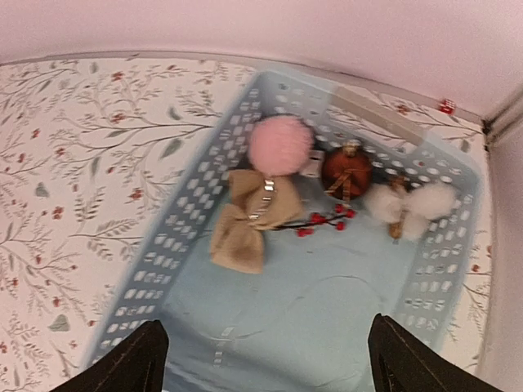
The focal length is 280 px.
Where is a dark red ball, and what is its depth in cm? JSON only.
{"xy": [346, 167], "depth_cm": 22.7}
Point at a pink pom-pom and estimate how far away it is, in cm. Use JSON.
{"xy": [279, 144], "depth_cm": 22.7}
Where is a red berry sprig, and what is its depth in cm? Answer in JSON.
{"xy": [323, 220], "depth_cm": 24.8}
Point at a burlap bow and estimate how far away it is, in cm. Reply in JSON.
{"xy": [253, 216], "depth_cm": 23.4}
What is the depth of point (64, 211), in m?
0.259
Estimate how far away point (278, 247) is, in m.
0.245
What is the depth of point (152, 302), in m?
0.208
